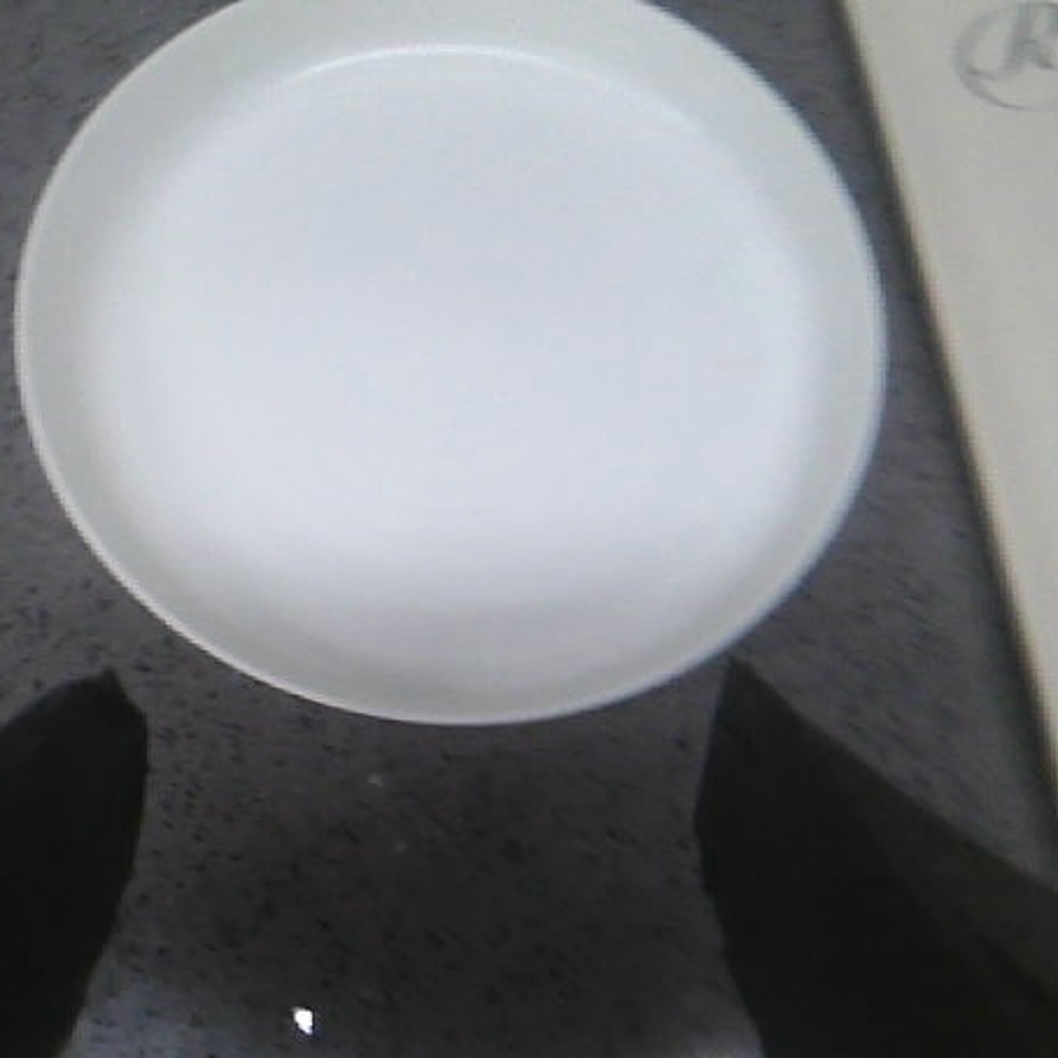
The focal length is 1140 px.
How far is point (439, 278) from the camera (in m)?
0.27
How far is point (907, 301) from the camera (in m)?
0.27
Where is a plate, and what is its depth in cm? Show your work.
Location: (453, 332)
Edges: (19, 362), (882, 362)
Size in pixels = 882 − 19 = 863 px
Real size ≈ 18.4 cm
Distance from the camera = focal length × real size / size in pixels = 1140 × 18.4 / 863 = 24.3 cm
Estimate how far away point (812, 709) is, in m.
0.23
